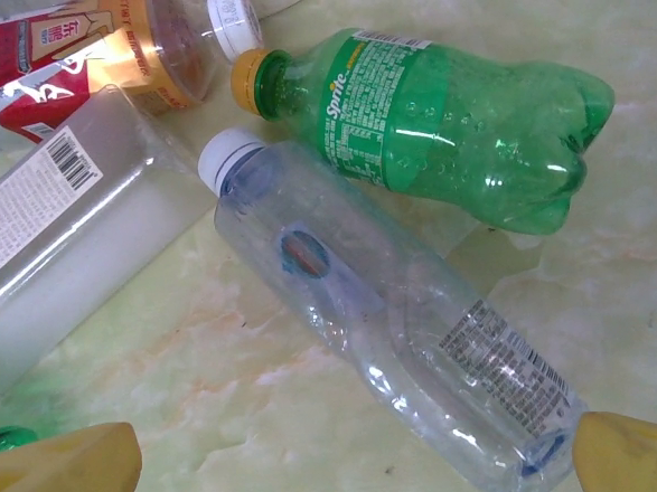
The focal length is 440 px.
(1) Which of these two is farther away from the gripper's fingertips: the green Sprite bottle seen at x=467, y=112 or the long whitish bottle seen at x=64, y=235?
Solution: the long whitish bottle
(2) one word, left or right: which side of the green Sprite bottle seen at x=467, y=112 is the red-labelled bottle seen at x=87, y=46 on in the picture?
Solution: left
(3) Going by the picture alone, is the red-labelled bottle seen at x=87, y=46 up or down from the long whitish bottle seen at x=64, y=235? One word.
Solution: up
